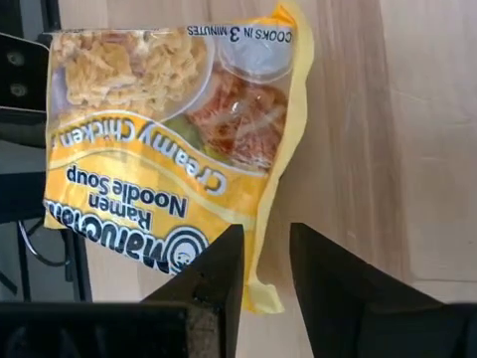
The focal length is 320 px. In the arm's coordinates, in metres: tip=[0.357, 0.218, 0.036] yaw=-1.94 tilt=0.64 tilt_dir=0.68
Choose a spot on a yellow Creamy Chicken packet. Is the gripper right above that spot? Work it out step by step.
Yellow Creamy Chicken packet: at (168, 139)
Spot straight below the gripper: (272, 232)
Offset right in the picture ≈ -0.043 m
Offset up in the picture ≈ 0.035 m
Picture right, in the arm's axes = (cos(yaw), sin(yaw)) = (cos(-1.94), sin(-1.94)) = (-0.361, -0.933)
Picture up, in the arm's axes = (-sin(yaw), cos(yaw)) = (0.933, -0.361)
Move = offset right * picture right + offset up * picture up = -0.043 * (-0.361, -0.933) + 0.035 * (0.933, -0.361) = (0.048, 0.027) m
New position = tip + move = (0.357, 0.218) + (0.048, 0.027) = (0.405, 0.245) m
Length of the move = sqrt(0.048^2 + 0.027^2) = 0.055 m
Lined up (within 0.02 m)? 0.055 >= 0.02, so no
